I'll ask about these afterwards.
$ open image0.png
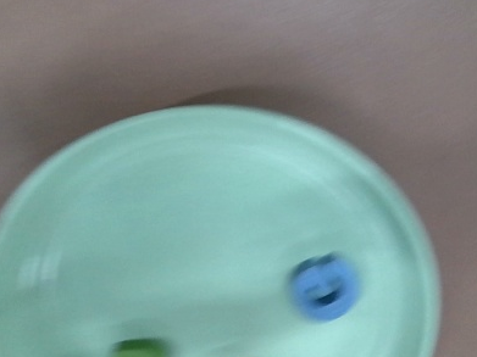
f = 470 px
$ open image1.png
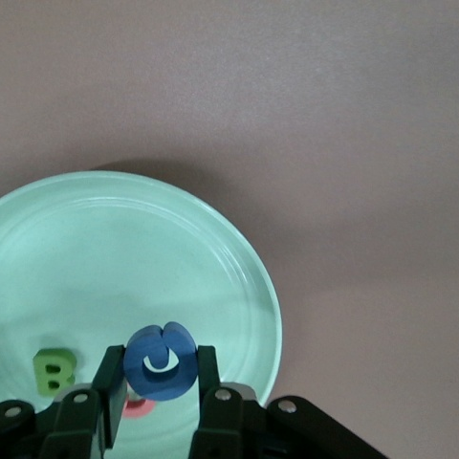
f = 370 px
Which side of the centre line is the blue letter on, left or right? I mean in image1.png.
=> left
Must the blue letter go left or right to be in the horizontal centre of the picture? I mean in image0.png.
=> left
